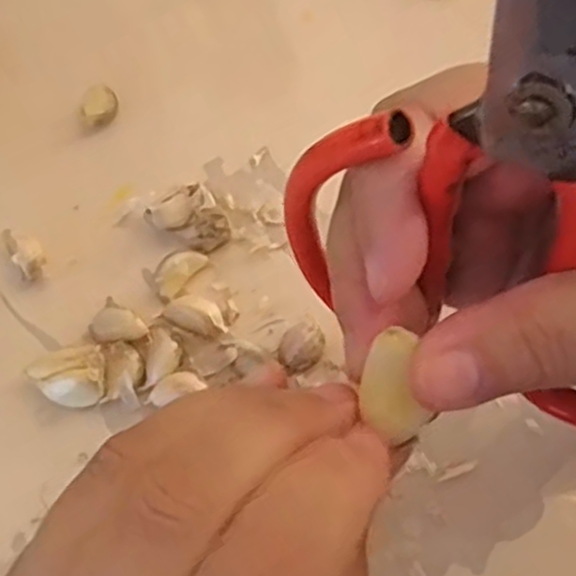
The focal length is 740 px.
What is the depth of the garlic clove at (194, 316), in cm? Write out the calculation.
Endpoints: (164, 307), (227, 328)
True span ≈ 2.7 cm
Span in the image = √((227 − 164)² + (328 − 307)²) = 66 px
Depth = focal length × true span / span in the image = 740 × 2.7 / 66 = 30.3 cm
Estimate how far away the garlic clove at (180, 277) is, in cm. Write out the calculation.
Endpoints: (203, 253), (160, 299)
True span ≈ 2.6 cm
Span in the image = √((203 − 160)² + (299 − 253)²) = 63 px
Depth = focal length × true span / span in the image = 740 × 2.6 / 63 = 30.5 cm
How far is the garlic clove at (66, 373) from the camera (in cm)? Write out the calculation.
Endpoints: (27, 375), (104, 375)
True span ≈ 3.0 cm
Span in the image = 104 − 27 = 77 px
Depth = focal length × true span / span in the image = 740 × 3.0 / 77 = 28.8 cm
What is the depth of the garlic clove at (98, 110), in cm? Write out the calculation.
Endpoints: (98, 85), (98, 130)
True span ≈ 2.1 cm
Span in the image = 130 − 85 = 45 px
Depth = focal length × true span / span in the image = 740 × 2.1 / 45 = 34.5 cm
